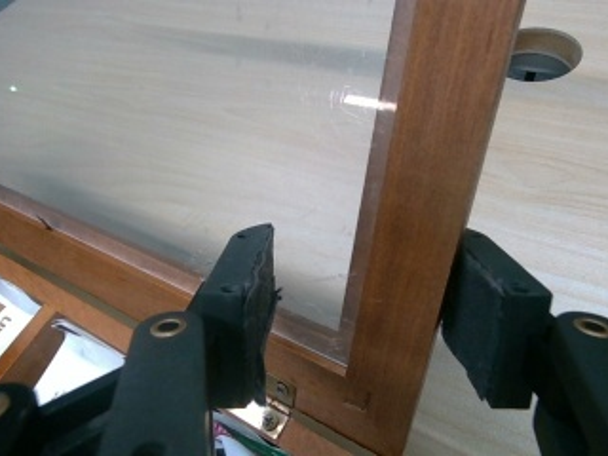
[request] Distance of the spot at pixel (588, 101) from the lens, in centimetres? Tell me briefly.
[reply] The spot at pixel (588, 101) sits 20.6 cm from the camera.
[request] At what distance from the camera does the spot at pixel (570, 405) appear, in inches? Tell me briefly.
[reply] The z-distance from the camera to the spot at pixel (570, 405) is 2.2 in.
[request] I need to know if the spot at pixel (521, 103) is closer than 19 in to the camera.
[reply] yes
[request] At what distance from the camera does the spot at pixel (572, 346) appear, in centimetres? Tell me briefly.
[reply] The camera is separated from the spot at pixel (572, 346) by 6.1 cm.
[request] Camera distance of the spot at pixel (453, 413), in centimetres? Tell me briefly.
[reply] The distance between the lens and the spot at pixel (453, 413) is 14.8 cm.
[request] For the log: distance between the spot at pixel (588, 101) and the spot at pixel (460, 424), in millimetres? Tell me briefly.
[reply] Between the spot at pixel (588, 101) and the spot at pixel (460, 424), the distance is 174 mm.
